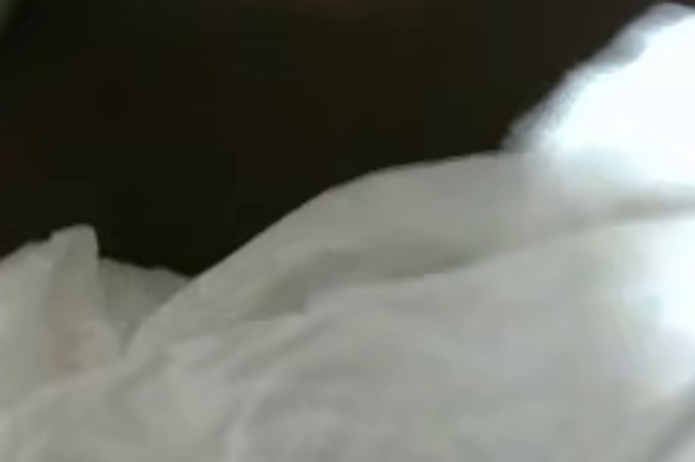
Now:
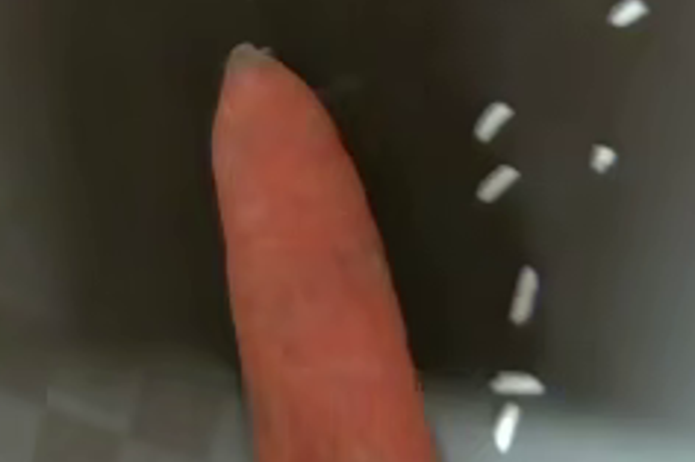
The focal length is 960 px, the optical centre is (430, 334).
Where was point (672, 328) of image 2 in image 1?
out of view
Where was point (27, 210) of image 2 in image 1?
out of view
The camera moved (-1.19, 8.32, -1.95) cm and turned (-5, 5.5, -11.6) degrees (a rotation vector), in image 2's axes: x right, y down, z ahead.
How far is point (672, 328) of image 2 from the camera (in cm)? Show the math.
Match in image 1: out of view, so can't triangulate
Depth ≈ 13.0 cm
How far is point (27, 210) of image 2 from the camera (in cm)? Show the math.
Match in image 1: out of view, so can't triangulate
Depth ≈ 13.3 cm
